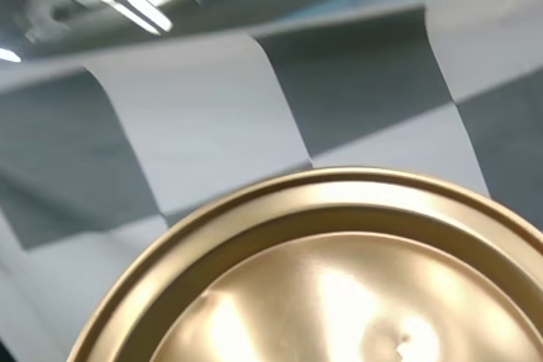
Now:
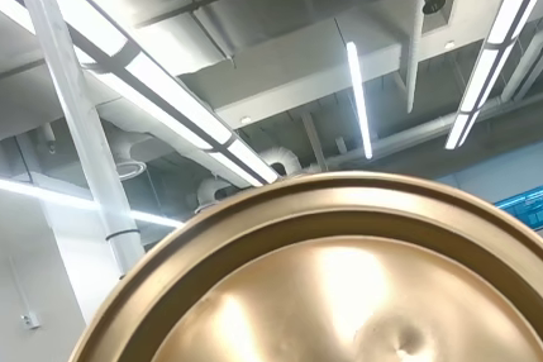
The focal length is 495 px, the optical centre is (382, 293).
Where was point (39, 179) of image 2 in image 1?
out of view
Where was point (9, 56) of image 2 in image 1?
out of view
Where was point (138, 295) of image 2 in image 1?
moved
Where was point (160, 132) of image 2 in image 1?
out of view
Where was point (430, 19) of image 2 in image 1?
out of view
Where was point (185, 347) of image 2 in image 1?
moved
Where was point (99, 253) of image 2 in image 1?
out of view
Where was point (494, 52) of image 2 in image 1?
out of view
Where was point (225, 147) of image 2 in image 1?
out of view
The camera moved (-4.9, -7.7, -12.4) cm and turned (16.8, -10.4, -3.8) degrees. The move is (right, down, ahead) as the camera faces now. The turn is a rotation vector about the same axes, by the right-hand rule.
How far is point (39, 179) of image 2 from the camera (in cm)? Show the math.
Match in image 1: out of view, so can't triangulate
Depth by eye ≈ 390.4 cm
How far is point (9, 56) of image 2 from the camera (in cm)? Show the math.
Match in image 1: out of view, so can't triangulate
Depth by eye ≈ 286.4 cm
